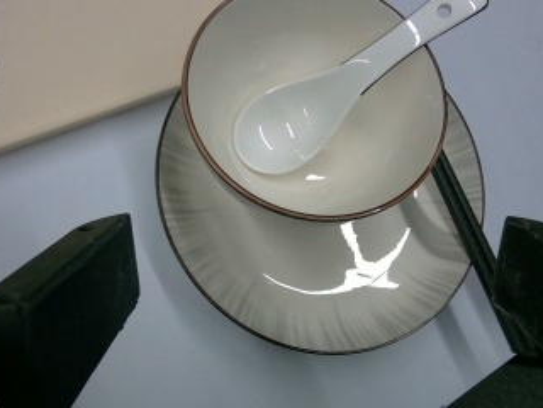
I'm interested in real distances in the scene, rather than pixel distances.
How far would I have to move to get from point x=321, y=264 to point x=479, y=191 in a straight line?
A straight line from point x=321, y=264 to point x=479, y=191 would be 101 millimetres long.
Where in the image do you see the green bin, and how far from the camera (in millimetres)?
I don't see any green bin in this image.
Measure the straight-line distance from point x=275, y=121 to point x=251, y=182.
Going straight from point x=275, y=121 to point x=251, y=182 covers 34 millimetres.
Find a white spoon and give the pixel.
x=323, y=94
